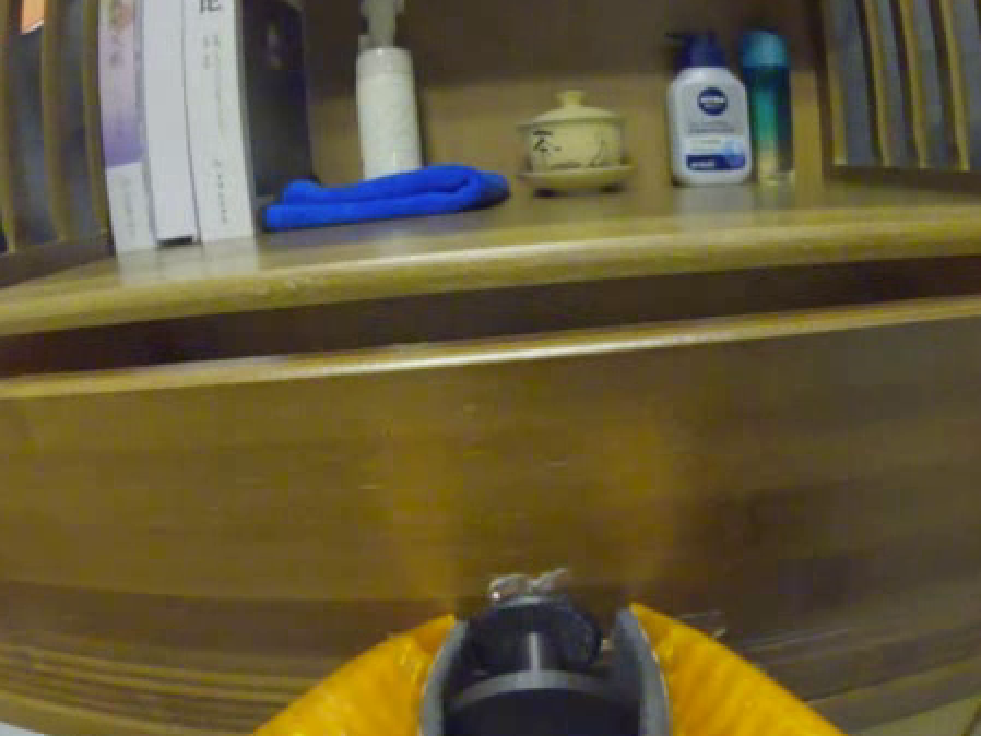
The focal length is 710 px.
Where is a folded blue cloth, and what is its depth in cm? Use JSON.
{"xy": [385, 195], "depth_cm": 40.4}
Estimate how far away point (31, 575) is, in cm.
14.4
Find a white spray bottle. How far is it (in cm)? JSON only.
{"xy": [387, 88], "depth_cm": 47.4}
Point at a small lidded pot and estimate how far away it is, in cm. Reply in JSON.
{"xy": [573, 140], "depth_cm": 46.2}
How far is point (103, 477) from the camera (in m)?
0.136
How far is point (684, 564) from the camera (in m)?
0.145
